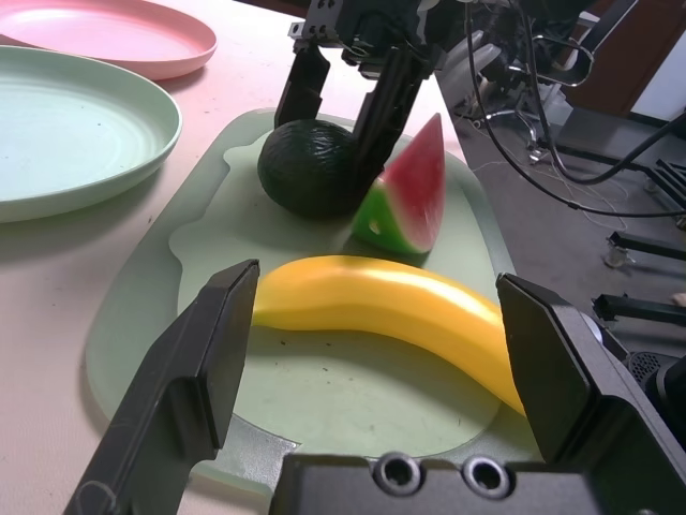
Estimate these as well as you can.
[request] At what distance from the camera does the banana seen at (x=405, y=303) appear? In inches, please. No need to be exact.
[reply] Approx. 7in
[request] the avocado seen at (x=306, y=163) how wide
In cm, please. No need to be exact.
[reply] Approx. 6cm
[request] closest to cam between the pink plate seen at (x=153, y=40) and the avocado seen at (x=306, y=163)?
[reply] The avocado
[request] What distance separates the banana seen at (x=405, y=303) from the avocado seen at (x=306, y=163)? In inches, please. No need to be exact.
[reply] Approx. 4in
